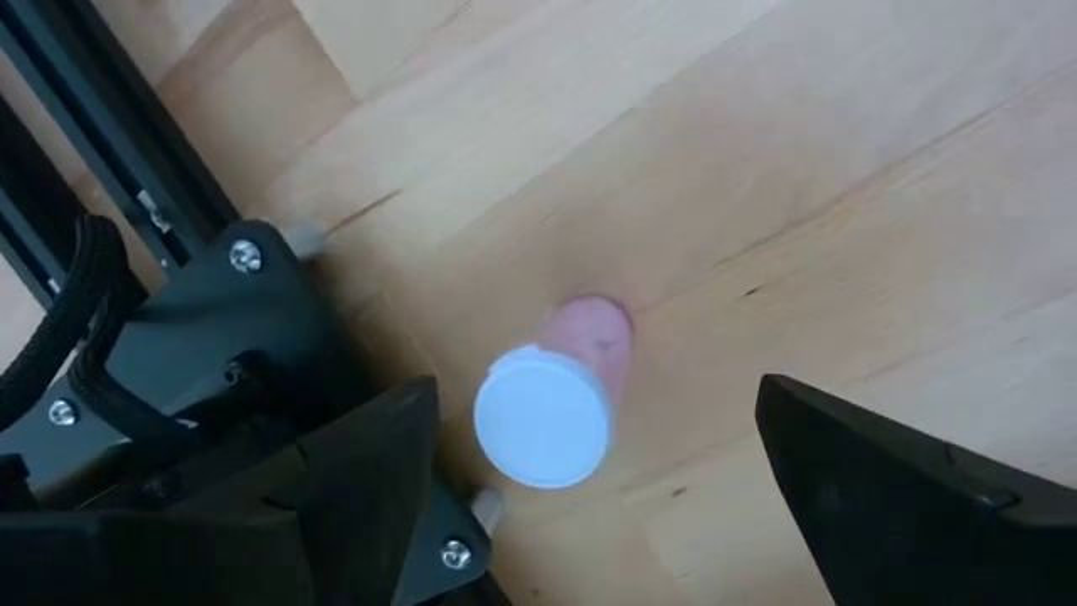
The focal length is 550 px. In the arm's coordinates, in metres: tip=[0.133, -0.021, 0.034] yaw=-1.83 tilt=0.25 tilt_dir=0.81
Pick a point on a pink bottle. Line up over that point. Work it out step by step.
Pink bottle: at (557, 401)
Going straight down, the gripper lands at: (593, 403)
Gap right in the image ≈ -0.005 m
Gap up in the image ≈ 0.004 m
Image right, in the arm's axes = (cos(yaw), sin(yaw)) = (cos(-1.83), sin(-1.83)) = (-0.256, -0.967)
Image up, in the arm's axes = (-sin(yaw), cos(yaw)) = (0.967, -0.256)
Move = gap right · image right + gap up · image up = -0.005 · (-0.256, -0.967) + 0.004 · (0.967, -0.256) = (0.005, 0.004) m
Goal = tip + move = (0.133, -0.021) + (0.005, 0.004) = (0.138, -0.017) m
Distance to move = √(0.005² + 0.004²) = 0.006 m
Already lined up (within 0.02 m)? 0.006 < 0.02, so yes
